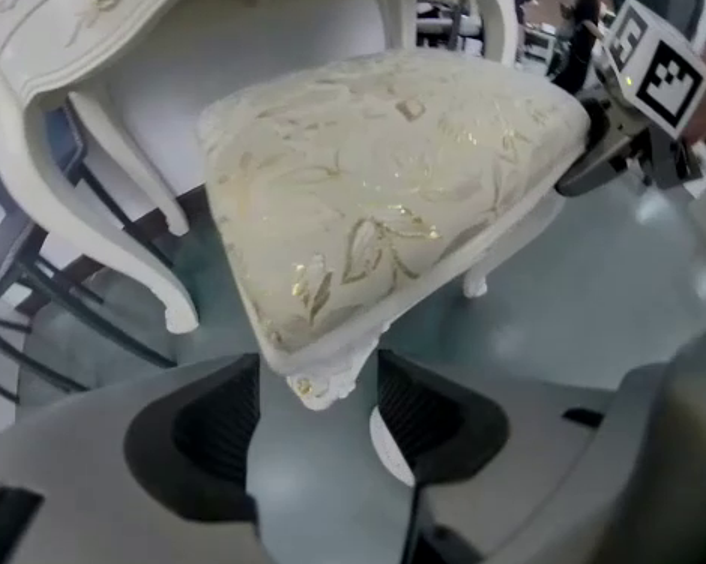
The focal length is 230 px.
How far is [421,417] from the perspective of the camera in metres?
0.071

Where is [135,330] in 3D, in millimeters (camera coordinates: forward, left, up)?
(377, 479, -131)

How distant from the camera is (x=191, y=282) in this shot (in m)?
0.424

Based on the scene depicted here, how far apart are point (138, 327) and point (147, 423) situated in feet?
1.820

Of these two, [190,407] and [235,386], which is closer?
[190,407]

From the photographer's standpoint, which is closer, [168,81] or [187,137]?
[168,81]

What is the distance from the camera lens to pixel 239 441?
0.072 metres

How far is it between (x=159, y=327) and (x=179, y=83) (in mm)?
570

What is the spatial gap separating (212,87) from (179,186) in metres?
0.302

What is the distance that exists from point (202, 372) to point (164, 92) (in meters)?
0.636

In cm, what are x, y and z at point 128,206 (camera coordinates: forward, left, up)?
(43.5, 63.8, 19.9)

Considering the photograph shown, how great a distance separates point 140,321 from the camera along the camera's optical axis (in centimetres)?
38.3

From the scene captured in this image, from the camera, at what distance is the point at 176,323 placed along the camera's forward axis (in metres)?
0.387

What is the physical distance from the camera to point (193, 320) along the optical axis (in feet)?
1.284

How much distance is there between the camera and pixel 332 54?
0.439 meters

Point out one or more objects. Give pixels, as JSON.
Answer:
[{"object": "stool", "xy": [391, 195]}]

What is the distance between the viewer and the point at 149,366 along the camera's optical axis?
0.337 m

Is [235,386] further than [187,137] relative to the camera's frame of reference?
No
